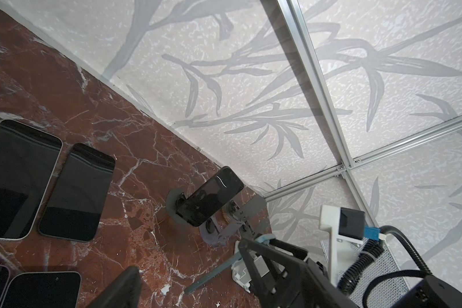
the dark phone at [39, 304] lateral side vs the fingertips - Left.
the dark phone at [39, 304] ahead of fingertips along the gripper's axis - 8 cm.
